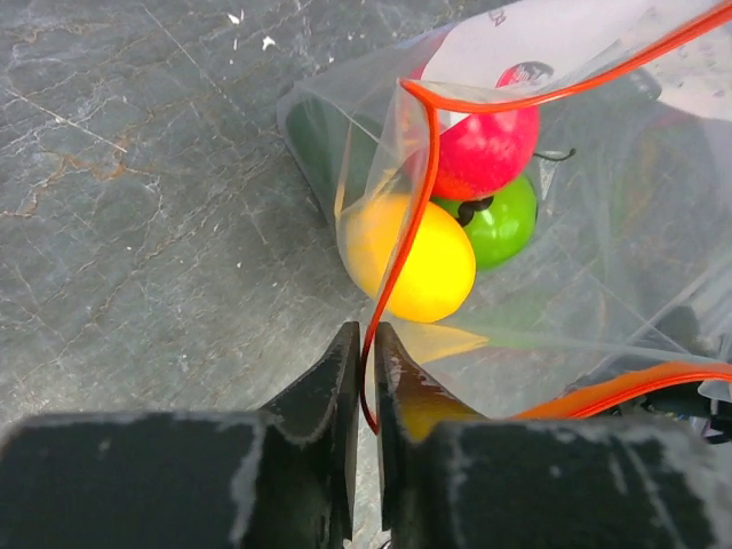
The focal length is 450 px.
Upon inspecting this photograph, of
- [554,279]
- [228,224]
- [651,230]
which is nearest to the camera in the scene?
[228,224]

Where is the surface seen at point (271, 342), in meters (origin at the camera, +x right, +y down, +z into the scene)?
(-0.065, 0.044, 0.287)

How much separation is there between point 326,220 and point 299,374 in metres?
0.106

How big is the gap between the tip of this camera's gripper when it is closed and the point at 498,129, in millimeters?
112

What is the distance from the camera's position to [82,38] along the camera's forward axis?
25.4 centimetres

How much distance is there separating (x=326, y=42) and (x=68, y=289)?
23.6 cm

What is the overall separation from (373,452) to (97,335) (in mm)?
190

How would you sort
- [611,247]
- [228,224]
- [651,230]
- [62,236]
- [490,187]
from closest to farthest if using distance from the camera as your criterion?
[490,187] → [62,236] → [228,224] → [611,247] → [651,230]

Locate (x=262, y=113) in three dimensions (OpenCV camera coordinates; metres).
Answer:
(-0.074, -0.107, 0.297)

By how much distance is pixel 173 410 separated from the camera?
25.8cm

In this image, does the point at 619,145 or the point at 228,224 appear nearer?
the point at 228,224

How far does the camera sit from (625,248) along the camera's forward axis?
45.5 cm

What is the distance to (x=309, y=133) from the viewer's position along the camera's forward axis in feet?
1.019

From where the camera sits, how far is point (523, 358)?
38.0 cm

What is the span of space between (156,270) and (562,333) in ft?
1.103

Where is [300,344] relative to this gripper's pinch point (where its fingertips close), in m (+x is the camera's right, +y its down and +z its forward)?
(-0.046, 0.028, 0.146)

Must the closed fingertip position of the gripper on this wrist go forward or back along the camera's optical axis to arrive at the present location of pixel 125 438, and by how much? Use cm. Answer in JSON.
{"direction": "back", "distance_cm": 11.6}

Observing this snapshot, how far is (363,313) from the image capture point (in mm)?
318

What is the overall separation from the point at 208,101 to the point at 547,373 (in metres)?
0.343

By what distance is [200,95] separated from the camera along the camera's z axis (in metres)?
0.280

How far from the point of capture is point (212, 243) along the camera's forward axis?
276mm

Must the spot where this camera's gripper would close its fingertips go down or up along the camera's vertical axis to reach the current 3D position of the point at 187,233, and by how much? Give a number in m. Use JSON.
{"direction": "up", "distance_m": 0.043}

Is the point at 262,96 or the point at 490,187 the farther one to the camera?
the point at 262,96

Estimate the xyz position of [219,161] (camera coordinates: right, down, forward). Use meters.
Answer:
(-0.098, -0.071, 0.282)

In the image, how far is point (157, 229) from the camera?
263 millimetres

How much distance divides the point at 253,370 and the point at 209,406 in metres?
0.033

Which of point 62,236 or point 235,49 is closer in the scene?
point 62,236
